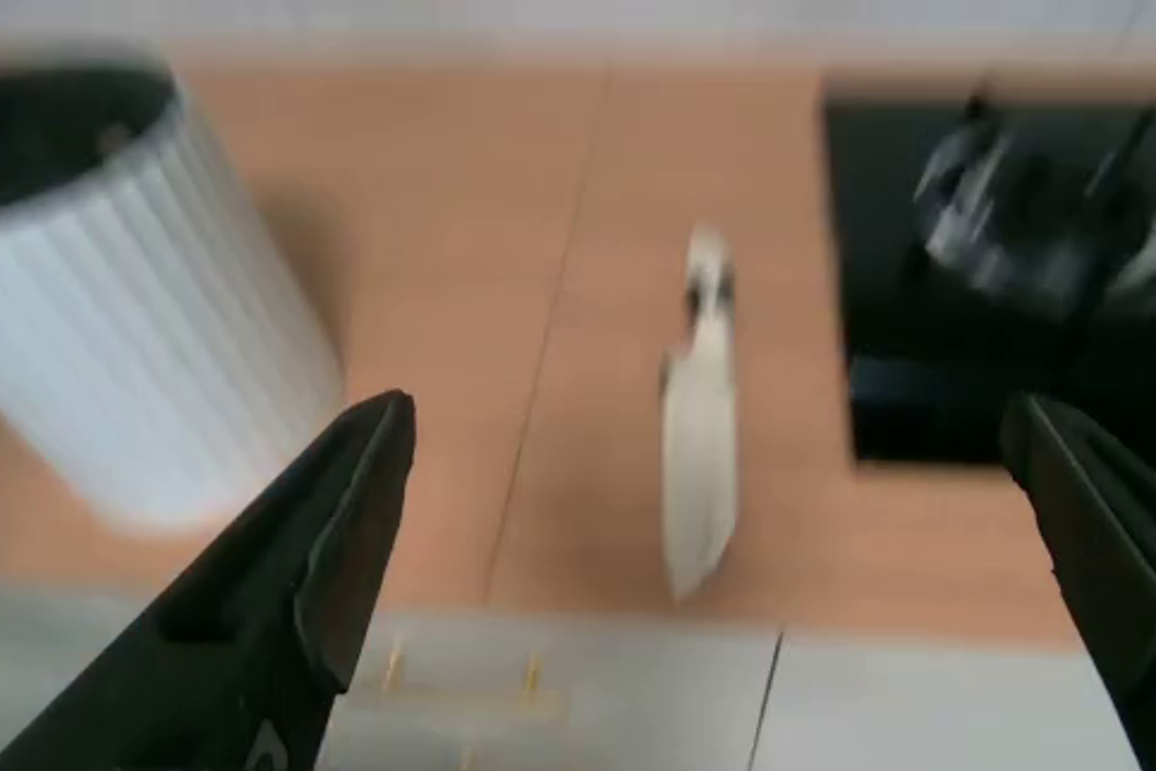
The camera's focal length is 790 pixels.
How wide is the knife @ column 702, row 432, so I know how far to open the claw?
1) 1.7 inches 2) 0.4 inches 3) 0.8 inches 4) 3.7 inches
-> 1) 1.7 inches
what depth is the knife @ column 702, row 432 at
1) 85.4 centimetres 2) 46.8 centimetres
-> 2) 46.8 centimetres
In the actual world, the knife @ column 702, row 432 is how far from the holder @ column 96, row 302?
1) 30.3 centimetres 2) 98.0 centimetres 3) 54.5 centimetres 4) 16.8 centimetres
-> 1) 30.3 centimetres
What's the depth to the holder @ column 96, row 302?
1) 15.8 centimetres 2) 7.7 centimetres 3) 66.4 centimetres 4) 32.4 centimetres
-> 4) 32.4 centimetres
